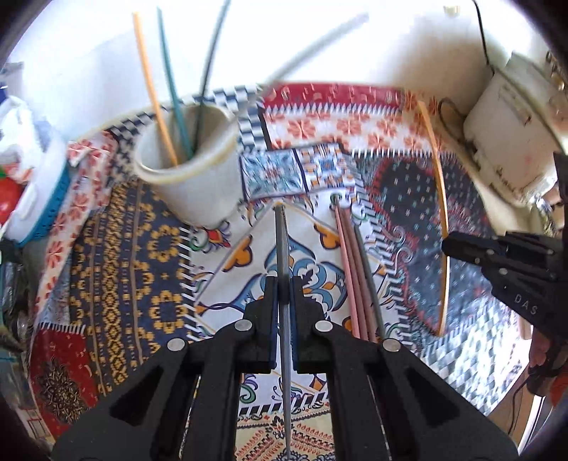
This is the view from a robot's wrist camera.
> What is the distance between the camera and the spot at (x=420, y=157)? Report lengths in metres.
0.282 metres
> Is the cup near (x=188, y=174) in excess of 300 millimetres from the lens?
no
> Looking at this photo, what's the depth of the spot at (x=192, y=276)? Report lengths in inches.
7.5 inches
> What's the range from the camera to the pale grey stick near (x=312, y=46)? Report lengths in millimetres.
216 millimetres
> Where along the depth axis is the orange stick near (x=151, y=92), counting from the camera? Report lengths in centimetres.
13.6 centimetres
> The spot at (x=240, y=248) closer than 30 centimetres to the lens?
yes
